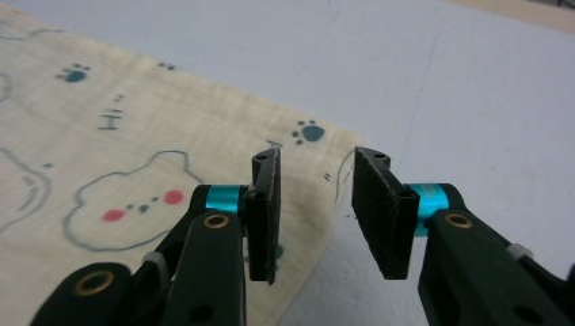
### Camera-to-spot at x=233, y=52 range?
About 7.5 inches

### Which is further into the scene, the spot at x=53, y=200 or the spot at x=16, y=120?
The spot at x=16, y=120

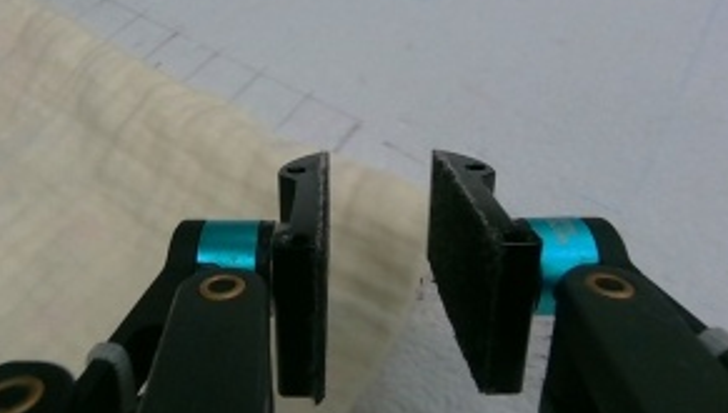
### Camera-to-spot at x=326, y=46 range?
About 7.2 inches

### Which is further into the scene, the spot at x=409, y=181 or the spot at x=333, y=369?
The spot at x=409, y=181

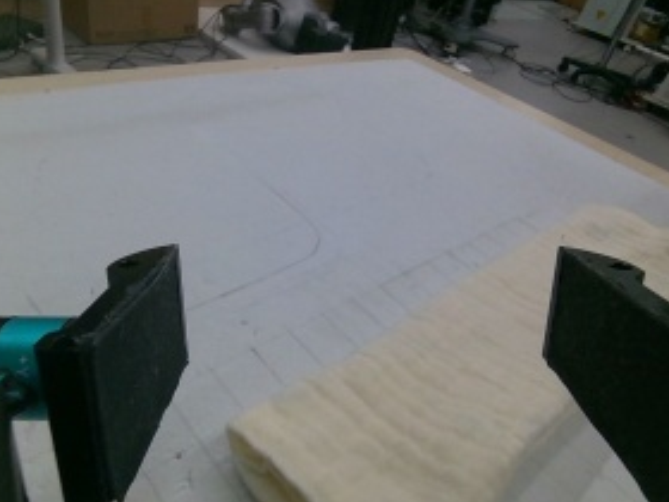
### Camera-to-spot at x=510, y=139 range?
About 18.3 inches

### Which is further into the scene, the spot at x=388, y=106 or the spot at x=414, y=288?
The spot at x=388, y=106

